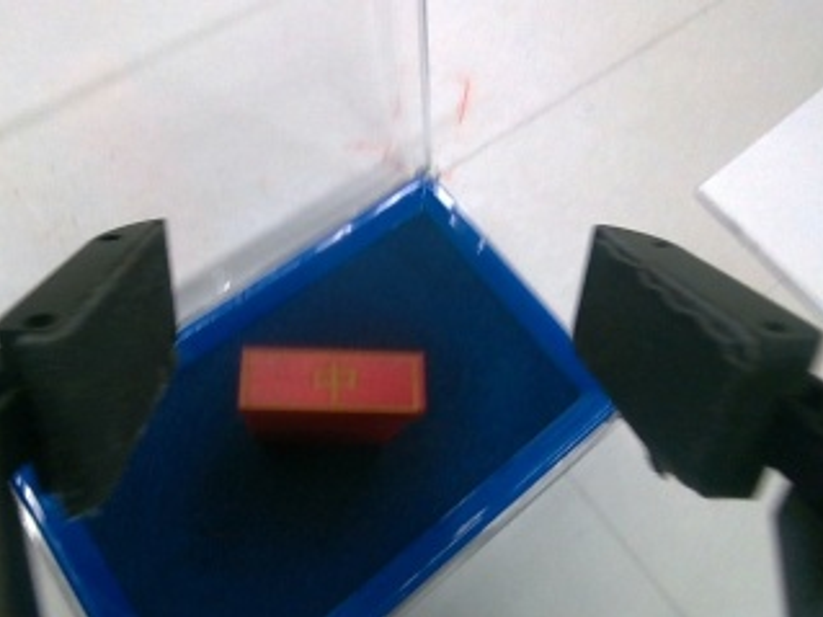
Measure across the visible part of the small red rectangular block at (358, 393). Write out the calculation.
Actual size ≈ 3.3 cm
Opposite edges: (238, 386), (424, 397)
Size in pixels = sqrt((424 - 238)^2 + (397 - 386)^2) = 186 px
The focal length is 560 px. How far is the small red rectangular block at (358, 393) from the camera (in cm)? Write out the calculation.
Distance from the camera = focal length * actual size / size in pixels = 560 * 3.3 / 186 = 9.9 cm
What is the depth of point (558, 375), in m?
0.146
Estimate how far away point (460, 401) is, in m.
0.142
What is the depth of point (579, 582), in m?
0.143
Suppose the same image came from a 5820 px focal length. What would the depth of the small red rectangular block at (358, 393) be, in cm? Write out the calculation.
Distance from the camera = focal length * actual size / size in pixels = 5820 * 3.3 / 186 = 103.3 cm
